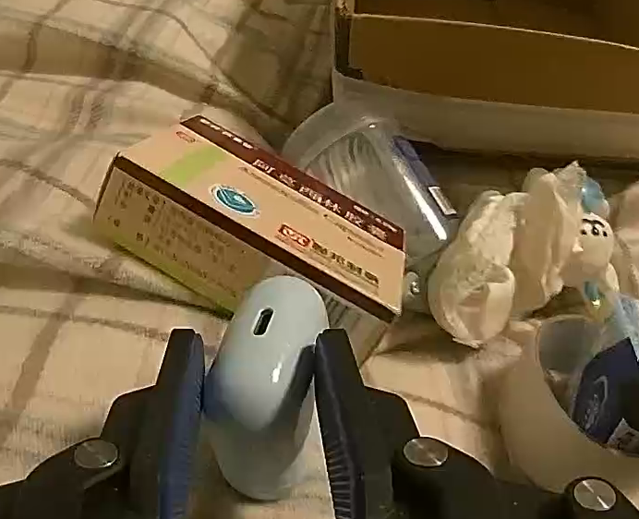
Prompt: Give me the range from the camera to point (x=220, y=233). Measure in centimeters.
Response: 17.6 cm

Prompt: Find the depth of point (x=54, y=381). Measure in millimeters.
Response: 143 mm

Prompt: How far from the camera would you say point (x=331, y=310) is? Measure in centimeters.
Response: 17.9 cm

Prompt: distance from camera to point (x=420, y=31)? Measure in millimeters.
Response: 252 mm

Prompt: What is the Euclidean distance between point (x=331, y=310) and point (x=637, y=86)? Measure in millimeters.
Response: 218 mm

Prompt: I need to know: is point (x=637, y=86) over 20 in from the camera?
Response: Nope

